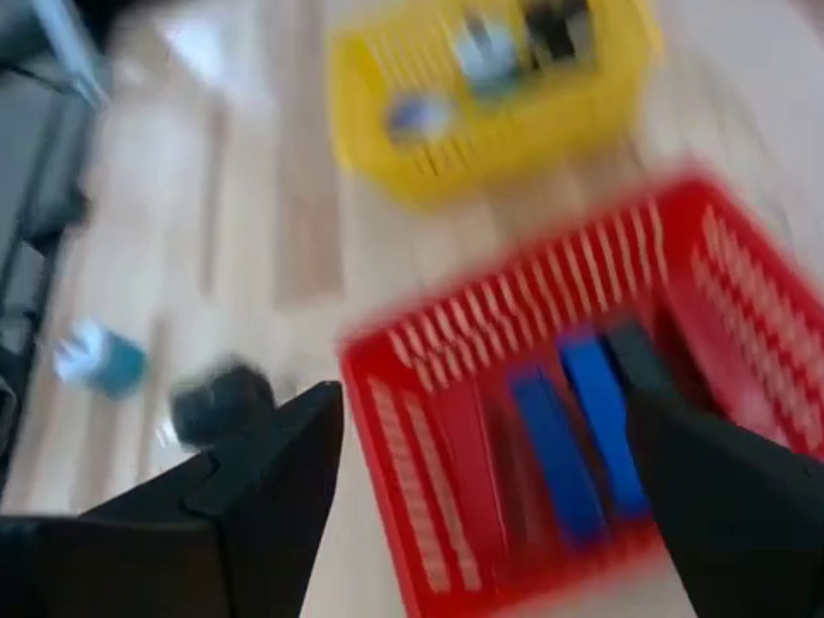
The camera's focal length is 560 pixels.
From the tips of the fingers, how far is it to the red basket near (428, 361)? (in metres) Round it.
0.13
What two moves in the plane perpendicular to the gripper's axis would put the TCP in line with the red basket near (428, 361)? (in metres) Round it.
left by 0.01, then down by 0.05
